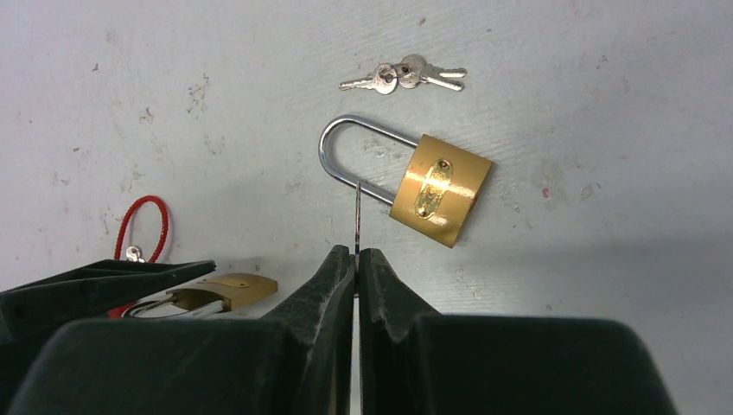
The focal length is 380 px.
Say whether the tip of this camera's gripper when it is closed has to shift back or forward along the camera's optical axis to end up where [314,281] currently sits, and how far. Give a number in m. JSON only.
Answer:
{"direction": "back", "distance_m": 0.046}

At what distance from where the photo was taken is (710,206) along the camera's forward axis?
0.601 feet

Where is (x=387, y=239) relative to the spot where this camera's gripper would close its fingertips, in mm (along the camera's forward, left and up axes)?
(108, -19, -4)

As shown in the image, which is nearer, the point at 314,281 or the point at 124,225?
the point at 314,281

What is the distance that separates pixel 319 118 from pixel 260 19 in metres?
0.096

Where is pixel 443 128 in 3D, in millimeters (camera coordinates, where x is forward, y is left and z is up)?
(237, -50, 49)

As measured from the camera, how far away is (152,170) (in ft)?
1.167

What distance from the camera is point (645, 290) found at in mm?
196

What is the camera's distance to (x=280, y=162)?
0.956 feet

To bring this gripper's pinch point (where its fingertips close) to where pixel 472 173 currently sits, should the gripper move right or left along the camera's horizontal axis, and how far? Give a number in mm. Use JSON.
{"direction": "right", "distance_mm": 66}

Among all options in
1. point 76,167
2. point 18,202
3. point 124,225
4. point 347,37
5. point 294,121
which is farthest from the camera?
point 18,202

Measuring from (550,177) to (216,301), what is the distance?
0.231 metres

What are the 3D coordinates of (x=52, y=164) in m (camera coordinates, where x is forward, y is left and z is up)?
(0.429, 0.361, 0.049)

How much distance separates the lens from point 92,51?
38.4cm

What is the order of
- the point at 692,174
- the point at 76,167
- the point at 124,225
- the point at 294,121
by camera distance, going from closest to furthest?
the point at 692,174
the point at 294,121
the point at 124,225
the point at 76,167

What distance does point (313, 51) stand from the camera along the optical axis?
0.273m

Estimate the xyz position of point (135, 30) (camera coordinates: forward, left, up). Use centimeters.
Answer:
(35.5, 21.9, 16.9)

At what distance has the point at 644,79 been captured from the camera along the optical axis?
0.626ft

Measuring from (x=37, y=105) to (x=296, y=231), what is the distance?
1.268 ft

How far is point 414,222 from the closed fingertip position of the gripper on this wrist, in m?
0.092

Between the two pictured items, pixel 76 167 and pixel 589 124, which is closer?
pixel 589 124

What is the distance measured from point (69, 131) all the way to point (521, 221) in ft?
1.541

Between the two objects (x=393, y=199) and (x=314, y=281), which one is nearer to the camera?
(x=314, y=281)

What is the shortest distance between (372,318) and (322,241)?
0.664ft

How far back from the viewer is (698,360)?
0.618ft

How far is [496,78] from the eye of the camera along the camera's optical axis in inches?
8.72

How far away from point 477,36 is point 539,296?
0.159 metres
